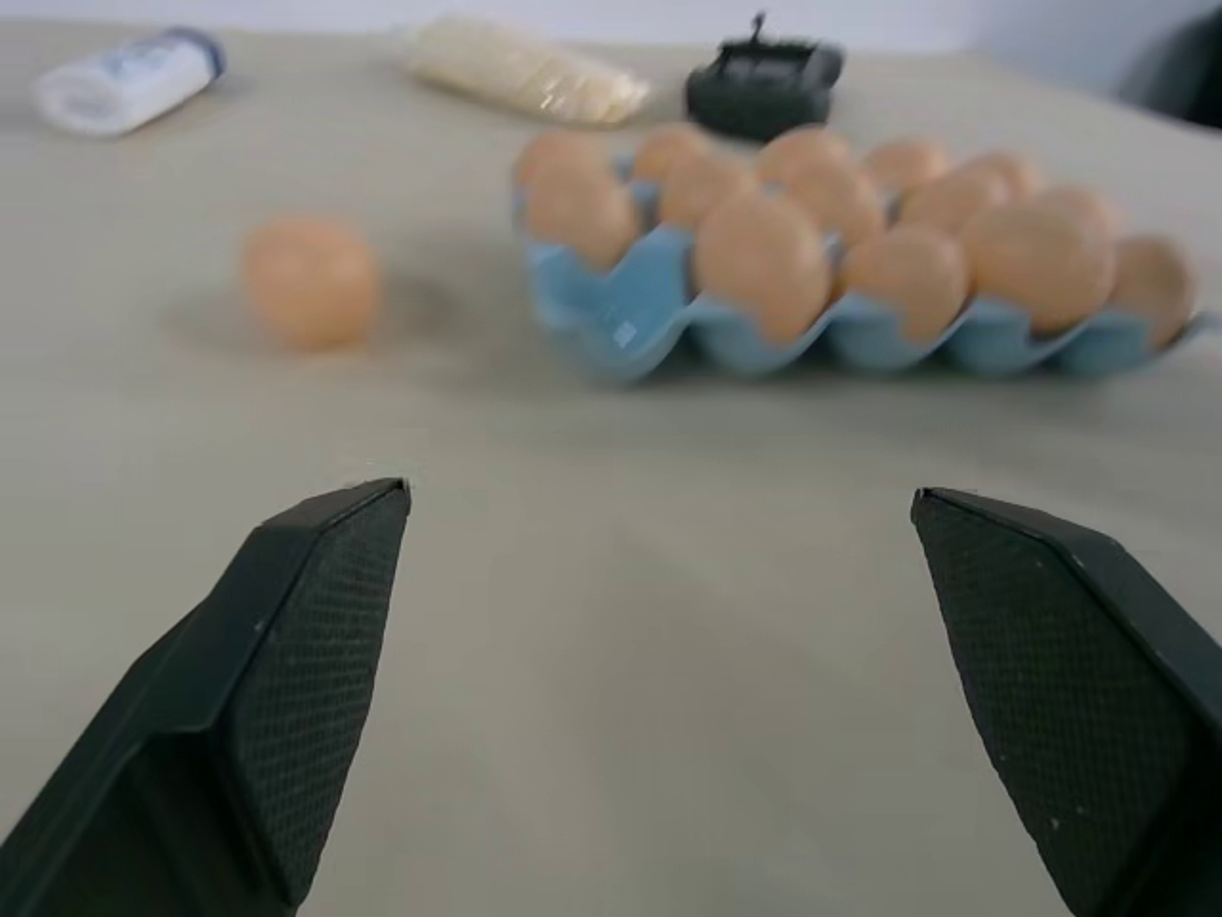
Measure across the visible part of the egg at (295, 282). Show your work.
True size ≈ 4.2 cm
Edge pixels: (241, 282), (380, 282)
Size in the image = 380 − 241 = 139 px
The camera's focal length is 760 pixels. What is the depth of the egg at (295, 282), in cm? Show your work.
Depth = focal length × true size / size in the image = 760 × 4.2 / 139 = 23.0 cm
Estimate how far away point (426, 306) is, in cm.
27.0
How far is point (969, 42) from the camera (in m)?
0.83
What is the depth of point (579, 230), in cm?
24.6
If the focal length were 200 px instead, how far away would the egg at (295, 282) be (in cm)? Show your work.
Depth = focal length × true size / size in the image = 200 × 4.2 / 139 = 6.0 cm
